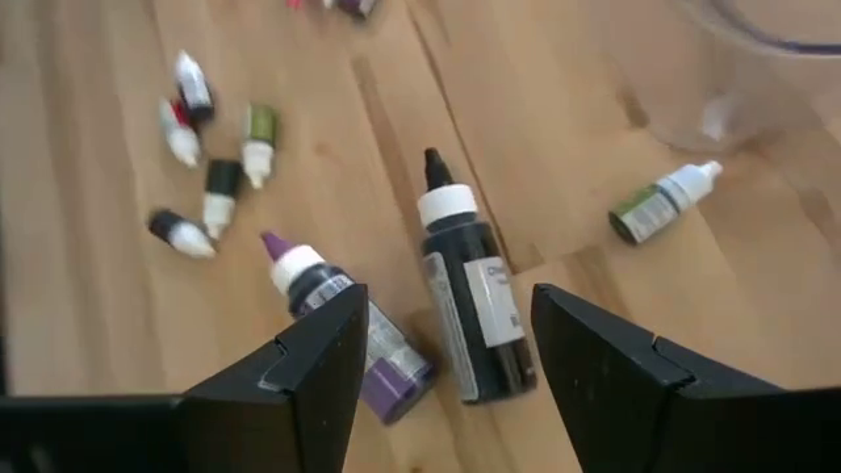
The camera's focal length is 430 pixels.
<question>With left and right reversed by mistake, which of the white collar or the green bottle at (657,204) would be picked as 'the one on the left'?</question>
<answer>The green bottle.</answer>
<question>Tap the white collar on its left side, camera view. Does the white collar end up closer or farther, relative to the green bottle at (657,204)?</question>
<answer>Closer.</answer>
